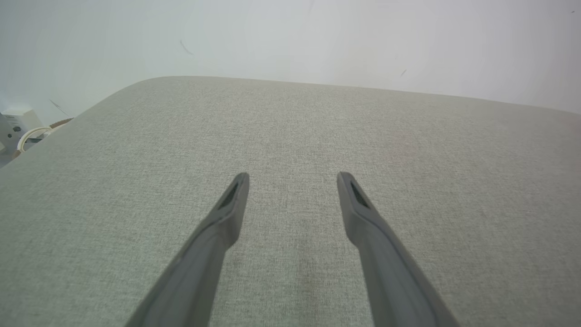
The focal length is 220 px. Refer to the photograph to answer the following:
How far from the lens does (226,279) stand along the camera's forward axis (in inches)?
5.64

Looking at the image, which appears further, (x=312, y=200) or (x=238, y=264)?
(x=312, y=200)

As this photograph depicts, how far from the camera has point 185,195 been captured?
0.604 feet

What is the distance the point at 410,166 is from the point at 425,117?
12.8 cm

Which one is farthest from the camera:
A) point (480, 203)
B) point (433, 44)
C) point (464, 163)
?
point (433, 44)

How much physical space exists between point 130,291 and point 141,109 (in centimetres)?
24.3

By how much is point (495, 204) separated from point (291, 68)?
1.636 ft

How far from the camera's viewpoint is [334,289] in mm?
141

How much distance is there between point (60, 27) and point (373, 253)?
826mm

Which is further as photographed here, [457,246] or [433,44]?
[433,44]

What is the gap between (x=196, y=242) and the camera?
6.9cm

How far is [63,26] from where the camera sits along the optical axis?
1.679 ft

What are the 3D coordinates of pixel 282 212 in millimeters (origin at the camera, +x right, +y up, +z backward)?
(-5, -44, -177)

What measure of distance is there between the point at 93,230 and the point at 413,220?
24.7cm

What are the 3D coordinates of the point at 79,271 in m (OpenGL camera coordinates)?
(-0.139, -0.076, -0.140)

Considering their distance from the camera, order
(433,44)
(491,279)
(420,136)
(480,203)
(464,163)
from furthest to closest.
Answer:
1. (433,44)
2. (420,136)
3. (464,163)
4. (480,203)
5. (491,279)

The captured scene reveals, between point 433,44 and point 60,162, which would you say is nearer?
point 60,162

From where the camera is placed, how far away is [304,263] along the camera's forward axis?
151 millimetres

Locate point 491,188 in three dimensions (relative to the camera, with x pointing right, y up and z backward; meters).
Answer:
(0.195, -0.030, -0.204)

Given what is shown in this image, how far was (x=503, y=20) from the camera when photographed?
48.7cm

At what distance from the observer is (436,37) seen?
20.33 inches

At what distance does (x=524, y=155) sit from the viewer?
248 mm
